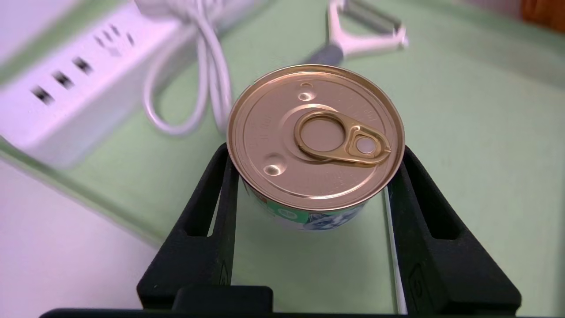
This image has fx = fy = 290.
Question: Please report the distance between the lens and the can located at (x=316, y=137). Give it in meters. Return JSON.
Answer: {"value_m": 0.106}

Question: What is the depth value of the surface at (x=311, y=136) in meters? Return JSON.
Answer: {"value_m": 0.106}

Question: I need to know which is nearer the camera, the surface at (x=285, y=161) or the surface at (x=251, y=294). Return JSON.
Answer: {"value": "surface at (x=251, y=294)"}

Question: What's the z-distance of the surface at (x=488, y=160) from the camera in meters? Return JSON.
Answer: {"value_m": 0.192}

